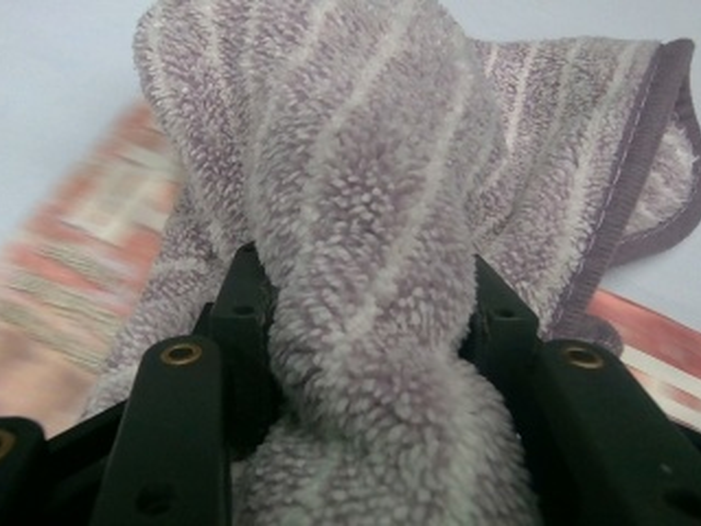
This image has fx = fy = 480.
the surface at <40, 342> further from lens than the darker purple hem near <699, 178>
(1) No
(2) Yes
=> (1)
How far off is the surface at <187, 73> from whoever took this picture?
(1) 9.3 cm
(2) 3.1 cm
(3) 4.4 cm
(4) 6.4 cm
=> (1)
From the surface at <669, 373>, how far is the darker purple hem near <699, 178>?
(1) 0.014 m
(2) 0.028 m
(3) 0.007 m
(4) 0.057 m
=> (4)
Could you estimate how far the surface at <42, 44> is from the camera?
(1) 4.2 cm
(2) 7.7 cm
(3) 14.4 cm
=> (3)
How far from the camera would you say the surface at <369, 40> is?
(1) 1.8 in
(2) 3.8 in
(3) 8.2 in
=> (2)
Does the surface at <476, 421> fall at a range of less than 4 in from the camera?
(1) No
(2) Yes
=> (2)
